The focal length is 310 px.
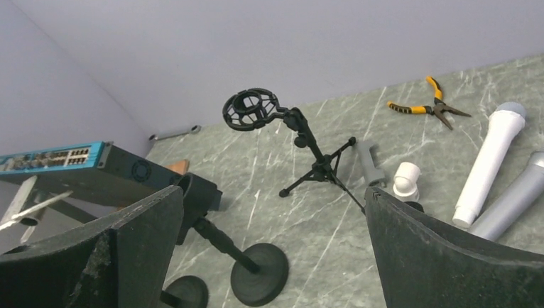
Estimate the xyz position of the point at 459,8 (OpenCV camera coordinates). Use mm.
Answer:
(353, -274, 560)

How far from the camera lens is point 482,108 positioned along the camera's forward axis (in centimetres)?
55.9

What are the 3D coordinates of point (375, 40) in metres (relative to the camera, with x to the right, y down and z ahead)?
(0.223, -0.245, 0.651)

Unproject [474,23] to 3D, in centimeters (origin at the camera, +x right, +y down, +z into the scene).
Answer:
(39.1, -25.1, 57.2)

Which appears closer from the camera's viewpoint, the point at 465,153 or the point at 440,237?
the point at 440,237

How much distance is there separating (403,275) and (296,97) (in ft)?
2.462

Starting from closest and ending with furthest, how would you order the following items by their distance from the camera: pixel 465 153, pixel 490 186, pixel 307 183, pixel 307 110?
1. pixel 490 186
2. pixel 465 153
3. pixel 307 183
4. pixel 307 110

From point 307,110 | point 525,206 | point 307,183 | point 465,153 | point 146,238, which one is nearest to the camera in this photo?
point 146,238

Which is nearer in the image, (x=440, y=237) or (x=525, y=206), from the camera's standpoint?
(x=440, y=237)

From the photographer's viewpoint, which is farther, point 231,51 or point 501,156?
point 231,51

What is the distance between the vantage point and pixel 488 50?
602 millimetres

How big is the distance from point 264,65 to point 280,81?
0.057m

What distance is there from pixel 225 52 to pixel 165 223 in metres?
0.711

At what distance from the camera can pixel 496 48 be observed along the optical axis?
59.4 centimetres

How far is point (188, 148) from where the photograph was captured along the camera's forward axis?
3.130 ft

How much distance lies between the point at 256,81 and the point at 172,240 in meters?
0.721

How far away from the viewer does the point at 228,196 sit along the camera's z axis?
0.726 meters

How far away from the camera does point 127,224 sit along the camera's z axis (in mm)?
98

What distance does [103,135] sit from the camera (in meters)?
0.976

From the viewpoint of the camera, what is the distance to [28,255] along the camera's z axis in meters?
0.067

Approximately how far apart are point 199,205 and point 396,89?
1.744ft

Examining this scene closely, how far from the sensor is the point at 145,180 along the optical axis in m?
0.537

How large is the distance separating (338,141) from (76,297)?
634 mm
